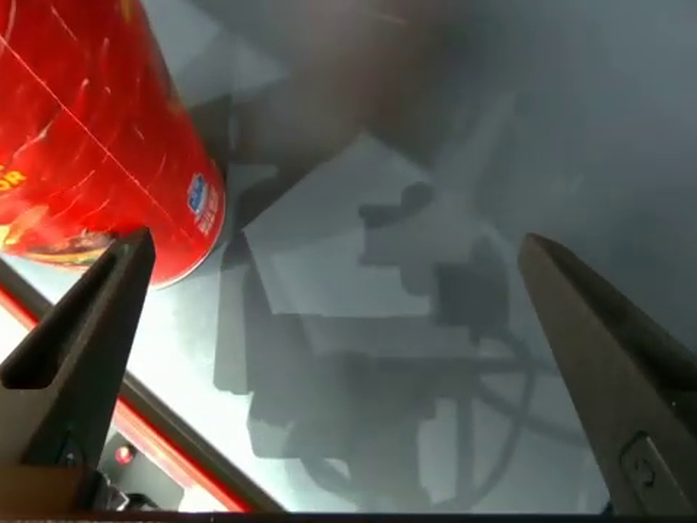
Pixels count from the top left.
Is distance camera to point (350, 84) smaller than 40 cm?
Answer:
yes
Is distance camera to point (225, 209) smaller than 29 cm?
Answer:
yes
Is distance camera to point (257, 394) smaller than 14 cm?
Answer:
no
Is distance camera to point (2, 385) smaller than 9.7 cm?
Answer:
yes
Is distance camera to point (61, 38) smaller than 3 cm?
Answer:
no
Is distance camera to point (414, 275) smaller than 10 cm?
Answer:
no
